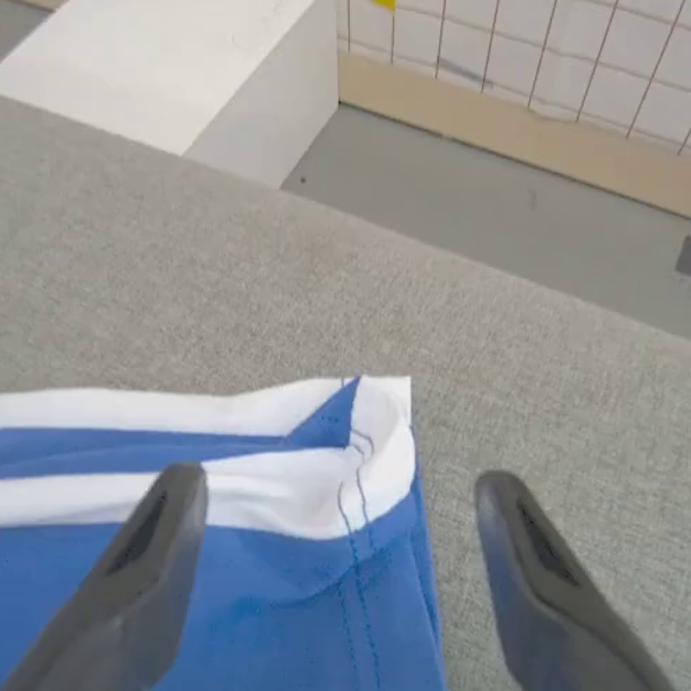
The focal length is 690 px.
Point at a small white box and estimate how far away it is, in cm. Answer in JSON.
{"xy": [181, 59], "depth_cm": 60.4}
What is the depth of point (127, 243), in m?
0.230
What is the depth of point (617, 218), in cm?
68.7
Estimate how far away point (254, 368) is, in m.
0.201
